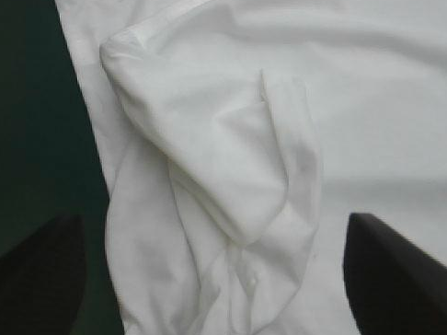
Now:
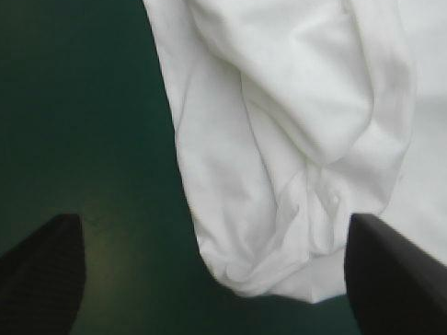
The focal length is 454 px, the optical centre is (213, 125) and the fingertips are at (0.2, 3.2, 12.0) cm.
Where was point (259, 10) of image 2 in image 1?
[182, 97]
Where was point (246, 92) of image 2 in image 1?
[172, 173]
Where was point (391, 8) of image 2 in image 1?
[300, 98]
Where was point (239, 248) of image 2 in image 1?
[164, 332]
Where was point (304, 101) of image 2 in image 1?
[224, 183]
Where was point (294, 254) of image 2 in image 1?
out of view
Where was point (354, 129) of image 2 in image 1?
[271, 210]
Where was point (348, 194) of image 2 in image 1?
[264, 276]
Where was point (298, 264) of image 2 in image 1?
out of view
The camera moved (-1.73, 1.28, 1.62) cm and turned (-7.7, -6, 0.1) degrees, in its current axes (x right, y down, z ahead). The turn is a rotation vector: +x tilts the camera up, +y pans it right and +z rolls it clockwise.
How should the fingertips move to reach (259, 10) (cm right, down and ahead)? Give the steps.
Same point in image 1: (182, 97)
Lens distortion: small
With the camera's turn undone = (182, 97) rotated by (7.7, 6, -0.1) degrees = (229, 35)
Parallax in x = 229 - 259 = -30 px
Pixels from centre = 229 - 213 = 16 px
Depth = (focal length × move right - pixels from centre × move ahead) / parallax = (454 × (-1.73) - 16 × 1.62) / (-30) = (-785.42 - 25.92) / (-30) = -811.34 / (-30) = 27.0 cm
Right of the camera = (x - centre x) × depth / focal length = (259 - 213) × 27.0 / 454 = 2.7 cm
Down from the camera = (y - centre y) × depth / focal length = (10 - 125) × 27.0 / 454 = -6.8 cm
Offset = (right, down, depth) - fingertips = (2.7, -6.8, 27.0) - (0.2, 3.2, 12.0) = (2.5, -10.0, 15.0) cm
Between the fingers? no
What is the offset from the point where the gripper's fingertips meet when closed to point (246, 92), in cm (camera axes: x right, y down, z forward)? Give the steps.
Same point in image 1: (172, 173)
Lens distortion: small
With the camera's turn undone = (172, 173) rotated by (7.7, 6, -0.1) degrees = (220, 112)
Parallax in x = 220 - 246 = -26 px
Pixels from centre = 220 - 213 = 7 px
Depth = (focal length × move right - pixels from centre × move ahead) / parallax = (454 × (-1.73) - 7 × 1.62) / (-26) = (-785.42 - 11.34) / (-26) = -796.76 / (-26) = 30.6 cm
Right of the camera = (x - centre x) × depth / focal length = (246 - 213) × 30.6 / 454 = 2.2 cm
Down from the camera = (y - centre y) × depth / focal length = (92 - 125) × 30.6 / 454 = -2.2 cm
Offset = (right, down, depth) - fingertips = (2.2, -2.2, 30.6) - (0.2, 3.2, 12.0) = (2.0, -5.4, 18.6) cm
Between the fingers? no
